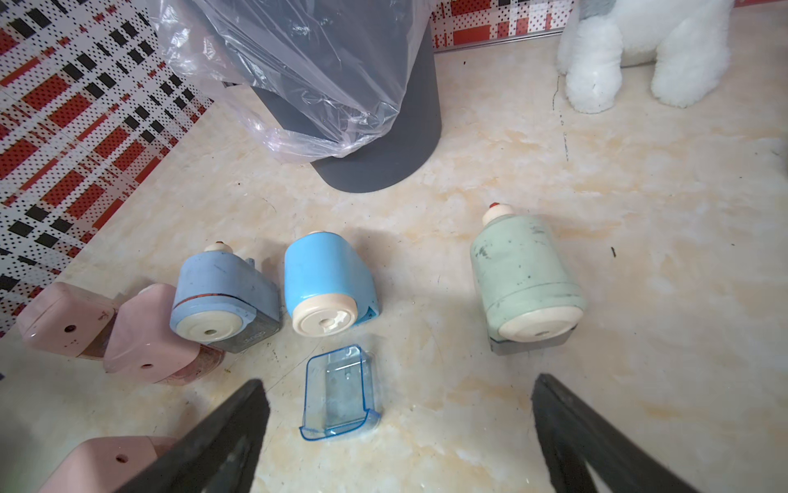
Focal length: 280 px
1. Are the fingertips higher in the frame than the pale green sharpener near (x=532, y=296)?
no
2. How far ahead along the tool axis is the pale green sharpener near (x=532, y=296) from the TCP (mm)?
63 mm
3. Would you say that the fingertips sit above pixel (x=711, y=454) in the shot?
yes
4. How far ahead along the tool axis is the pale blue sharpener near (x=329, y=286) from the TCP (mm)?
108 mm
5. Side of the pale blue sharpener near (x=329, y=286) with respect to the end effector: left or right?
left
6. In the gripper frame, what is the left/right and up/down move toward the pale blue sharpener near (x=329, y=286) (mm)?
left by 52 mm / down by 32 mm
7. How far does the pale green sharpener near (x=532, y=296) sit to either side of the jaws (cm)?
right by 7.4 cm
